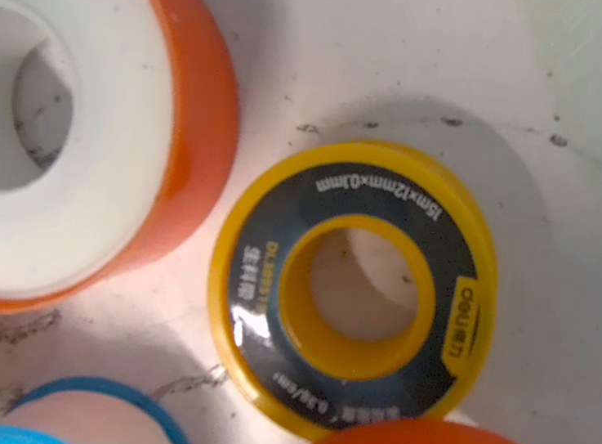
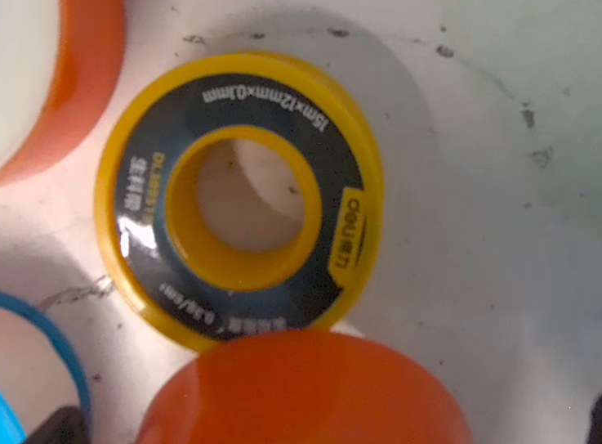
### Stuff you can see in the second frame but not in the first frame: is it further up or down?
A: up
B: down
B

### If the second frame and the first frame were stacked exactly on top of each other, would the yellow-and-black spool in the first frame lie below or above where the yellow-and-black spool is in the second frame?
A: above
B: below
B

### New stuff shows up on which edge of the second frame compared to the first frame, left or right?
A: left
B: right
B

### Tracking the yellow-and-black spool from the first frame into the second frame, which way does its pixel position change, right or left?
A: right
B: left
B

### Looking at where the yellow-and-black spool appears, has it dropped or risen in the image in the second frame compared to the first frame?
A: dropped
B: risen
B

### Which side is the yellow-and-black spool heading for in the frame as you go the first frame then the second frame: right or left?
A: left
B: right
A

